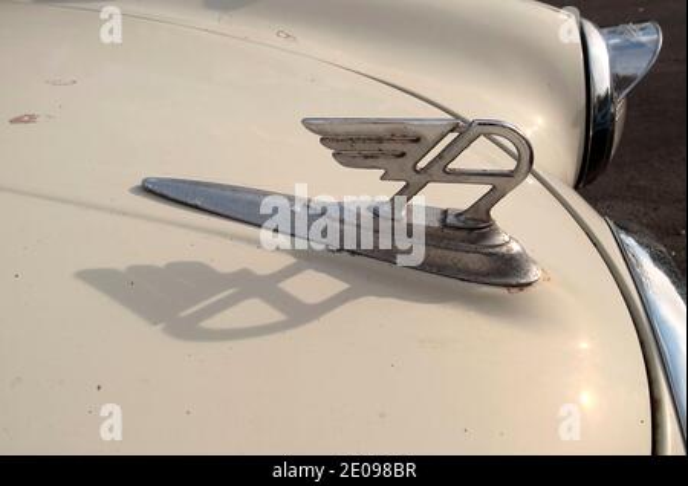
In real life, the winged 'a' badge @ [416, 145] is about 120 millimetres long.
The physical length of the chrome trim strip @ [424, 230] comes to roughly 222 millimetres.
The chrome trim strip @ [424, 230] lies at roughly 690 millimetres from the camera.
